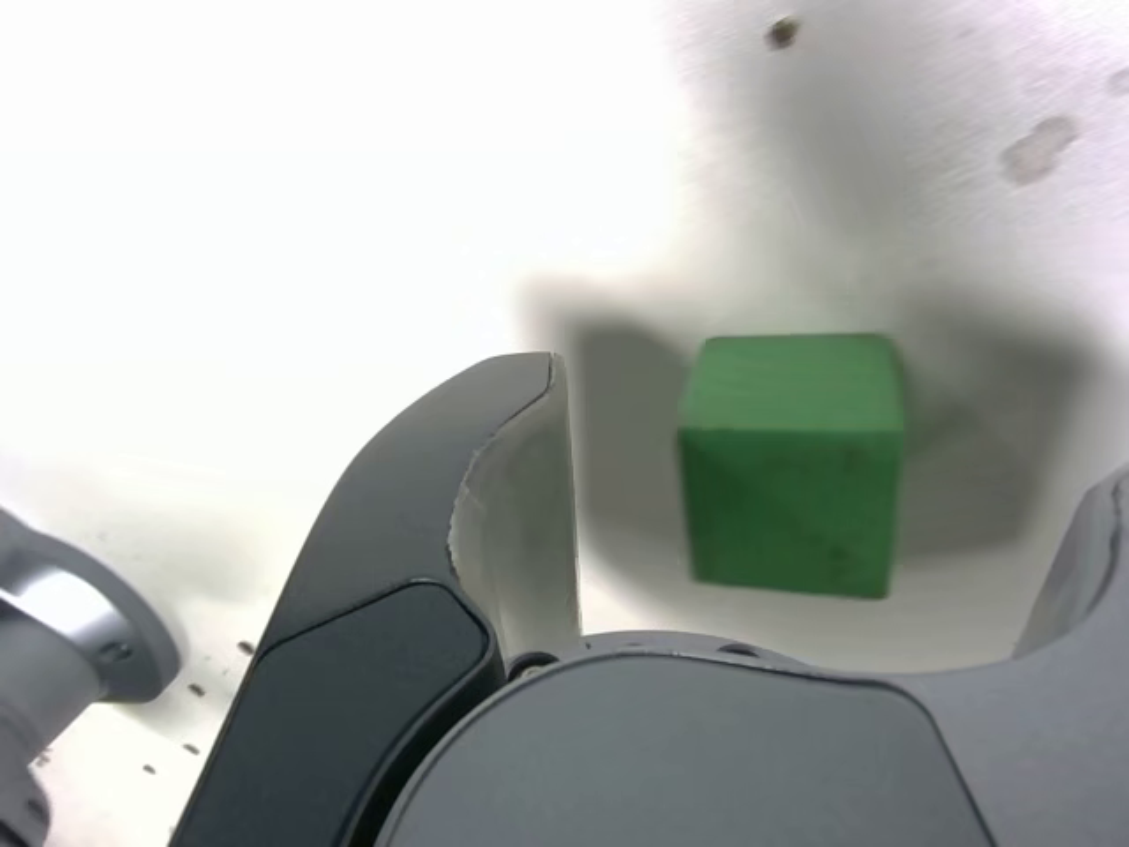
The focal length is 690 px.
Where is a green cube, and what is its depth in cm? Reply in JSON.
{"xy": [796, 461], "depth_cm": 12.9}
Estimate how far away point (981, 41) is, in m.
0.118
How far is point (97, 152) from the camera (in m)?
0.189
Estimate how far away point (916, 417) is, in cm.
15.7
